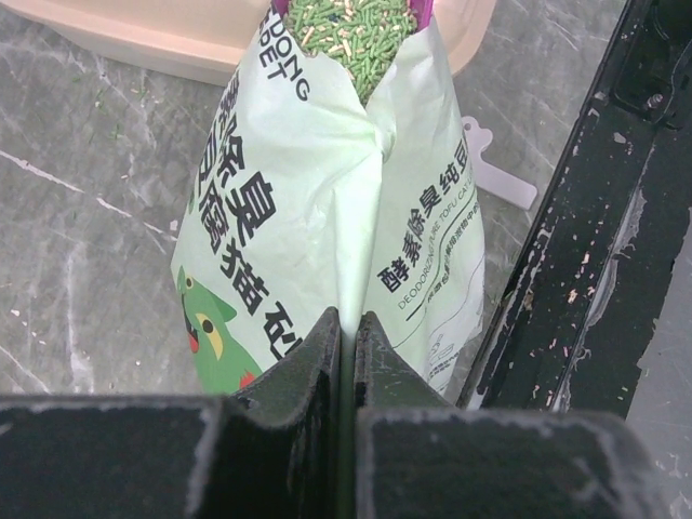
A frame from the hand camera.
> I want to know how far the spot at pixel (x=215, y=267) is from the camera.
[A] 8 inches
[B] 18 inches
A
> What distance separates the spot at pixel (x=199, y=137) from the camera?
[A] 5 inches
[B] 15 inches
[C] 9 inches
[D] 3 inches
B
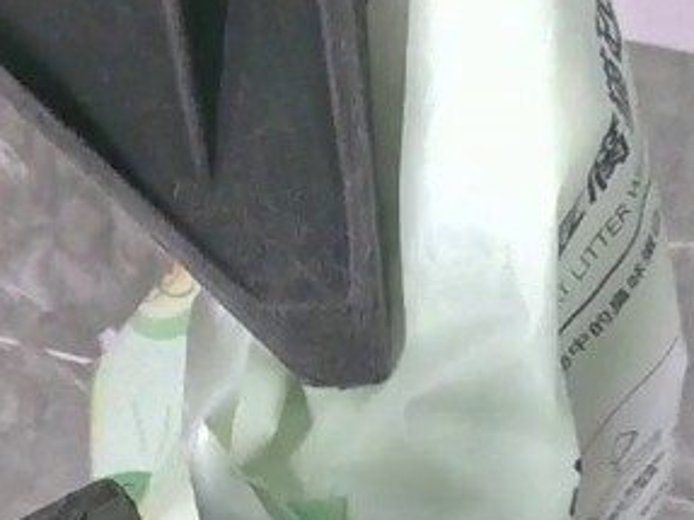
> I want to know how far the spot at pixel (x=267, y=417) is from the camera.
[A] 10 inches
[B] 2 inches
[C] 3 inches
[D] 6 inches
D
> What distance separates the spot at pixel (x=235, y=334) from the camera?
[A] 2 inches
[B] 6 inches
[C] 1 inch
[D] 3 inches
B
